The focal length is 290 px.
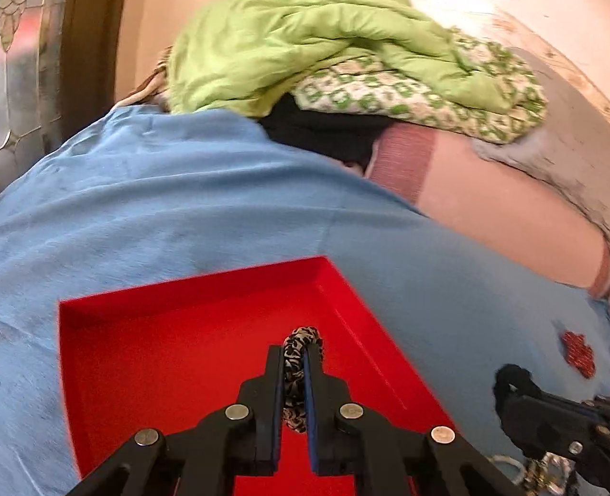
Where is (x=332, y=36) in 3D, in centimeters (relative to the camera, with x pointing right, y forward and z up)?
(5.9, 48.2, 43.1)

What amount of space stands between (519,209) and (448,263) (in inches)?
11.63

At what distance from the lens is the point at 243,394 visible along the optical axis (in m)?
0.088

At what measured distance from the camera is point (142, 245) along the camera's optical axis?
255mm

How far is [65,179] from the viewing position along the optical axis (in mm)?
301

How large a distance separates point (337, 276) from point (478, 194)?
17.63 inches

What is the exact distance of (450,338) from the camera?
29.3 cm

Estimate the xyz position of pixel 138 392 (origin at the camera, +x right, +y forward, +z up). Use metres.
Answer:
(-0.112, 0.156, -0.095)

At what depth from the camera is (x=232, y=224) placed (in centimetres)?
32.2

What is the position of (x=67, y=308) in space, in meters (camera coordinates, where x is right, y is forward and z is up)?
(-0.167, 0.153, -0.038)

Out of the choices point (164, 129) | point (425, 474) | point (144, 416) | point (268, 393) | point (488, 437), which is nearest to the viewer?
point (425, 474)

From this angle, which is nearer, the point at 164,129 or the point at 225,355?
the point at 225,355

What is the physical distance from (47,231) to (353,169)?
552mm

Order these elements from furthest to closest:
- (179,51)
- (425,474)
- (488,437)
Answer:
1. (179,51)
2. (488,437)
3. (425,474)

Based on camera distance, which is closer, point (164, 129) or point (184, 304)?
point (184, 304)

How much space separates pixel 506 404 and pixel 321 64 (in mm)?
624

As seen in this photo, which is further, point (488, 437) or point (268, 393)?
point (488, 437)

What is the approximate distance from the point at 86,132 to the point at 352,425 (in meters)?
0.607

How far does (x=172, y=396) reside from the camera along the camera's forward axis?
0.537 feet

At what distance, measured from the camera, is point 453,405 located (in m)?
0.223

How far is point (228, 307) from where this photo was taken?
0.237 m

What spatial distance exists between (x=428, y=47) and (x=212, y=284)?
2.006 ft

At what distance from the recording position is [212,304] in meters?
0.234
